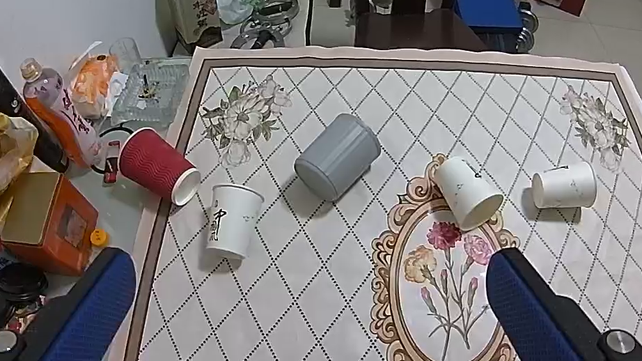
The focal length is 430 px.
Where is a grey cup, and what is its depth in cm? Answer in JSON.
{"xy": [345, 147], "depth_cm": 58.0}
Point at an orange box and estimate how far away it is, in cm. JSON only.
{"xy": [51, 219], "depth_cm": 49.3}
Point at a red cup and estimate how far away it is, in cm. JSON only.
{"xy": [152, 163], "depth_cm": 59.1}
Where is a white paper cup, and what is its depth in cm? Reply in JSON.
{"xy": [469, 194], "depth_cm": 53.2}
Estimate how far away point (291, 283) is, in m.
0.540
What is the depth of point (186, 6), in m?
1.155
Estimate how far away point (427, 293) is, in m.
0.516
